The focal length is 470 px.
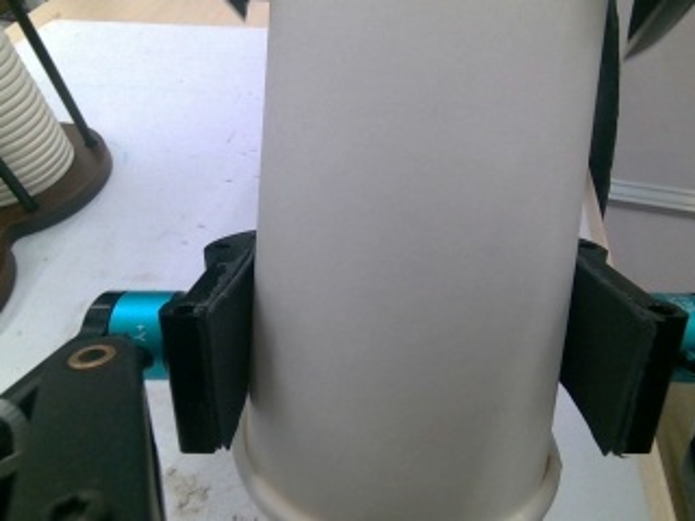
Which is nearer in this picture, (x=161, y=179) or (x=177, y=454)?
(x=177, y=454)

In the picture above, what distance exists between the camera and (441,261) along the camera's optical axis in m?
0.069

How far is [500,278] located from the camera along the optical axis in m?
0.071

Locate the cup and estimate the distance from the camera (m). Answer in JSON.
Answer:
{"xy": [415, 261], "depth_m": 0.069}

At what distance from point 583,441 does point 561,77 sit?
0.573ft

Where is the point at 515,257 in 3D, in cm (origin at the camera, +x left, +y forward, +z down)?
(-2.6, 7.1, -0.1)

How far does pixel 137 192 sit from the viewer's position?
307mm

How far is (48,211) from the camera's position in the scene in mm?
283

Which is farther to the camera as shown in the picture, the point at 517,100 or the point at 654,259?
the point at 654,259

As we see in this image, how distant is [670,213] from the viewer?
947 mm

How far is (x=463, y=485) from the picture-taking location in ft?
0.258

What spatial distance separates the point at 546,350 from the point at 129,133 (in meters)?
0.351

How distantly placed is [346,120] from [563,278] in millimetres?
45

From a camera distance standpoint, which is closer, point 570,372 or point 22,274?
point 570,372

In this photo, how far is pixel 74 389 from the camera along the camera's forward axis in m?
0.062

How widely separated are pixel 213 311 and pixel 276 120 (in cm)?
3.3

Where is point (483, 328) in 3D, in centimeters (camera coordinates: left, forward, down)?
(-2.1, 7.2, 1.1)

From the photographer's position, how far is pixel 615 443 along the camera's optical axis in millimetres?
76
